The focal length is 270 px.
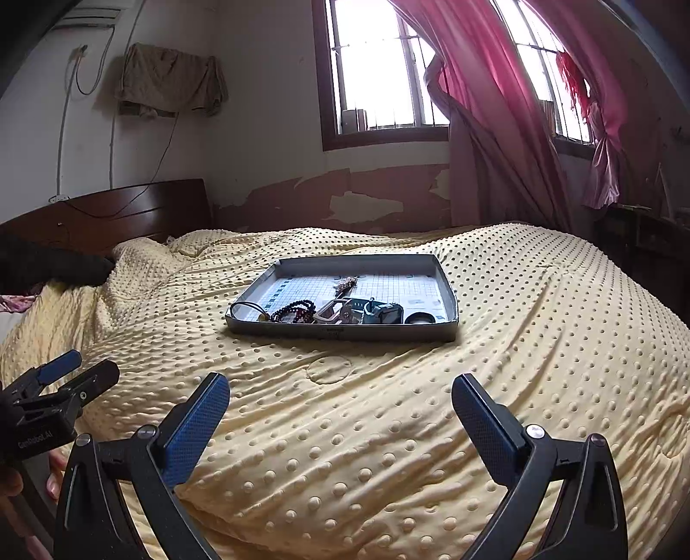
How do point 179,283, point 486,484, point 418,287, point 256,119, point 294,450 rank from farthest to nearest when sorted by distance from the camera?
point 256,119, point 179,283, point 418,287, point 294,450, point 486,484

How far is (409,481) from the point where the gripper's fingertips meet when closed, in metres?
0.12

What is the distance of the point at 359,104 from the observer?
1161mm

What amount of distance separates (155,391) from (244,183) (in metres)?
1.48

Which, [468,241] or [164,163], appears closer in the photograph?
[468,241]

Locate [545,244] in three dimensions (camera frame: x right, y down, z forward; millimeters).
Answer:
(506, -139, 500)

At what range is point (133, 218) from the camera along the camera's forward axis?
102.0 cm

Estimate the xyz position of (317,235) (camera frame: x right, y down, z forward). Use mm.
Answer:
(-71, -198, 793)

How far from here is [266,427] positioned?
22.9cm

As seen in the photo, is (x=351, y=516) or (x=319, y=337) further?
(x=319, y=337)

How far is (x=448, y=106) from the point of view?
0.94m

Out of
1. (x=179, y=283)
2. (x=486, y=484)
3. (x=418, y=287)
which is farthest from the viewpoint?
(x=179, y=283)

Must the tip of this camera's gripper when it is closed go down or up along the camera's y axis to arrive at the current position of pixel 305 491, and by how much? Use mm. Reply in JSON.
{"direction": "down", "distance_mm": 108}

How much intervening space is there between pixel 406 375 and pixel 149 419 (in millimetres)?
303

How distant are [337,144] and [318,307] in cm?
109.0

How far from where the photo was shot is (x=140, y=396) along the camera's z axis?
247 millimetres

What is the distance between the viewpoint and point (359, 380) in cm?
28.0

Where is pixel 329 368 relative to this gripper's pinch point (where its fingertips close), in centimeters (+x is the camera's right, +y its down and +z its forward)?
(-1.4, 4.4, 17.8)

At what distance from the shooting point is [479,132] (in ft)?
2.94

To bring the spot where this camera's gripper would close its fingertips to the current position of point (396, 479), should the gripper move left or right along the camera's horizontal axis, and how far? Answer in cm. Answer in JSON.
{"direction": "right", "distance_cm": 4.1}

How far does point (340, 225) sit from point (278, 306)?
974mm

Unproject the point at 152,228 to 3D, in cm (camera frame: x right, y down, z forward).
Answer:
(-101.6, -39.1, 113.7)

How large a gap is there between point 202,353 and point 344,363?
0.20 meters

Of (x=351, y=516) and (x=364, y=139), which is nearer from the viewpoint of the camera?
(x=351, y=516)

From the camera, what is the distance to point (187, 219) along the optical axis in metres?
1.36

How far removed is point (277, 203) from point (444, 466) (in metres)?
1.49

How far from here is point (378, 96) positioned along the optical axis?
111.6 centimetres
